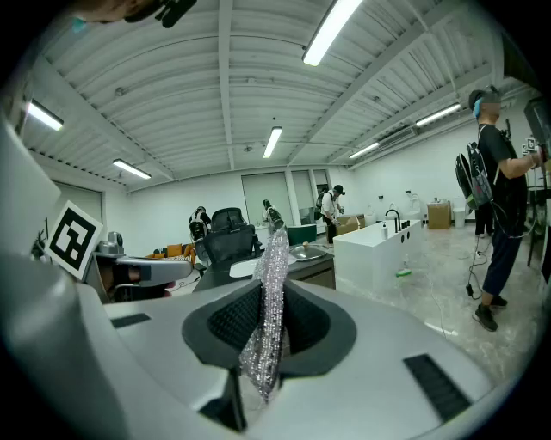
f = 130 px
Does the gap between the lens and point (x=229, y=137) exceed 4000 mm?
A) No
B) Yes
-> A
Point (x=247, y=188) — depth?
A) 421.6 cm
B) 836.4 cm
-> A
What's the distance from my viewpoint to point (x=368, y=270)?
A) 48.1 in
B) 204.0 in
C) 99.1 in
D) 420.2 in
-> A
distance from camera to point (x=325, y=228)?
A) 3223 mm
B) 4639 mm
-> B
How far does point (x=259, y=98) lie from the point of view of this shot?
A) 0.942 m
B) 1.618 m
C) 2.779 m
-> B
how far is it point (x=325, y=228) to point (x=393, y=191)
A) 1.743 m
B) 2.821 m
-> B
